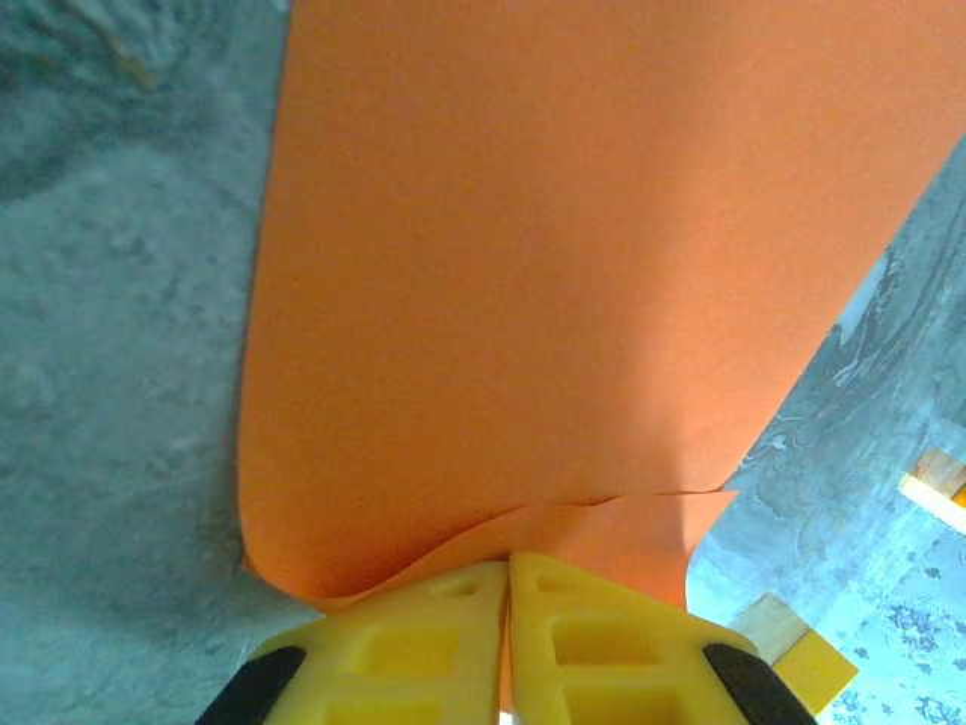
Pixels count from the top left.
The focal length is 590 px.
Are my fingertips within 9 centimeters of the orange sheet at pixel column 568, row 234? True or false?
true
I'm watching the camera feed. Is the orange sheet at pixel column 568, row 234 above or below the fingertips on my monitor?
above
